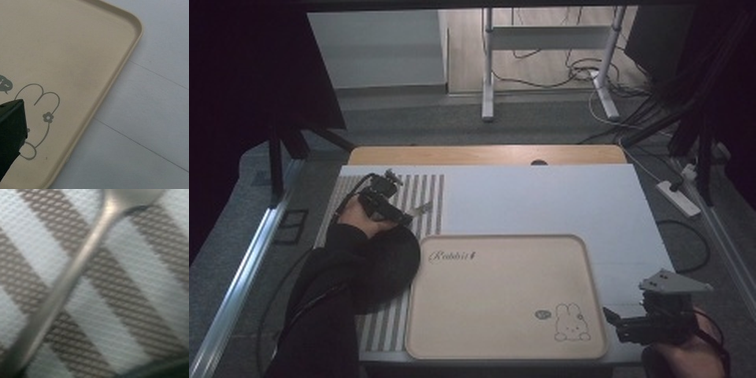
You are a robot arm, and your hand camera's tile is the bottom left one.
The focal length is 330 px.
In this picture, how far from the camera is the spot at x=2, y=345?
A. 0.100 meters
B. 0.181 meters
A. 0.100 meters

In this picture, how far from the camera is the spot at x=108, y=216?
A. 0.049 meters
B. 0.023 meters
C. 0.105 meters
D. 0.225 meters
C. 0.105 meters

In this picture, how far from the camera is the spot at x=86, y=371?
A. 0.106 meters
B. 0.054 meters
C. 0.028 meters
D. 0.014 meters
A. 0.106 meters

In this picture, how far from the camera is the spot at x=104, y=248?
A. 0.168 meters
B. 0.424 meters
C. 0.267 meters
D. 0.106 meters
D. 0.106 meters

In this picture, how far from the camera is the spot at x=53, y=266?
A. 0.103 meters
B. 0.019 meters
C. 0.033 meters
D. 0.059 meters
A. 0.103 meters

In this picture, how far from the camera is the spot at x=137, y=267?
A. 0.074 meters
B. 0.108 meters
B. 0.108 meters

